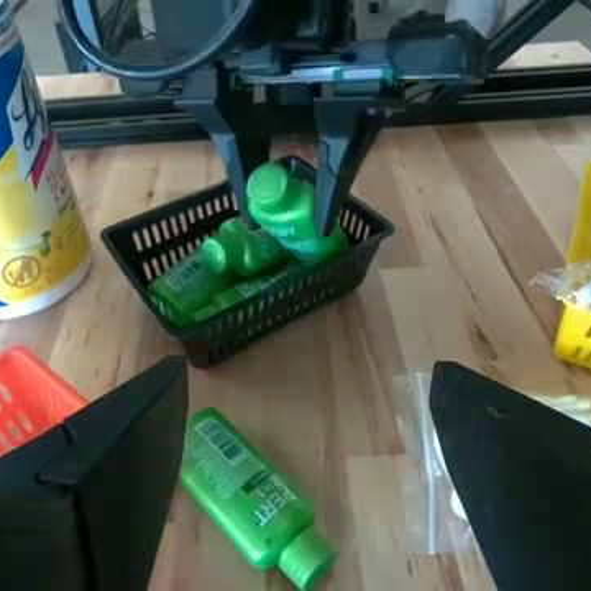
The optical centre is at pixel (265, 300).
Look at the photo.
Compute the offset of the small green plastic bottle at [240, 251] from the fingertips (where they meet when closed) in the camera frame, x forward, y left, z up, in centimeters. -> [21.6, 2.5, 4.8]
